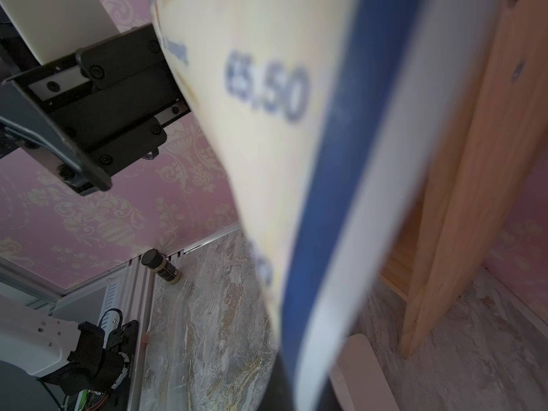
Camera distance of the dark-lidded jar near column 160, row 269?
61.4cm
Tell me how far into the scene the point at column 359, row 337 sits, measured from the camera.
41.9cm
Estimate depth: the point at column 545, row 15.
8.6cm
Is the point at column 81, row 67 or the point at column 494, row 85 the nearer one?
the point at column 494, row 85
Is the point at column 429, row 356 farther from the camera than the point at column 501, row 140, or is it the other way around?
the point at column 429, row 356
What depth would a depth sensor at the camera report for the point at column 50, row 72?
15.3cm
